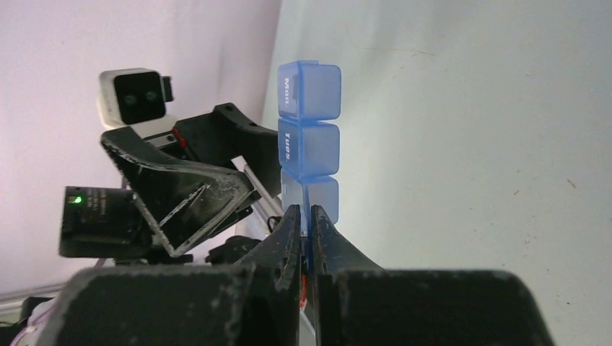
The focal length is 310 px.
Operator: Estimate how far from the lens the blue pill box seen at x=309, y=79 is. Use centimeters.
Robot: I'd estimate 14.5 centimeters.
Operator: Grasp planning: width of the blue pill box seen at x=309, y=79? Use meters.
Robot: Approximately 0.031 meters.
